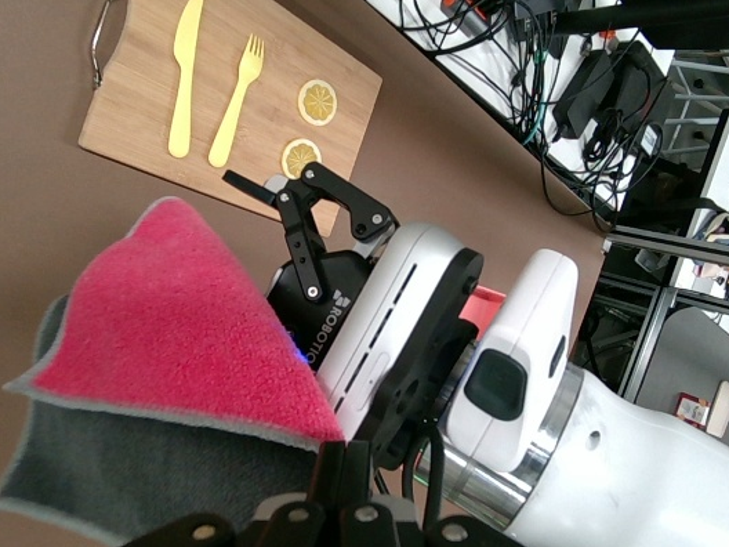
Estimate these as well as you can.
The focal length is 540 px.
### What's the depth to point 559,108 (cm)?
The camera is 109.7 centimetres from point 559,108.

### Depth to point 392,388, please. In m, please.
Roughly 0.205 metres from the viewpoint.

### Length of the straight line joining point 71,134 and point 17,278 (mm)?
About 155 millimetres apart.

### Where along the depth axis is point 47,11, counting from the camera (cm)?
About 50.9 centimetres from the camera.

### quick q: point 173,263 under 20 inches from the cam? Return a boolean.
True

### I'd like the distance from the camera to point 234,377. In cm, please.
18.5 centimetres.

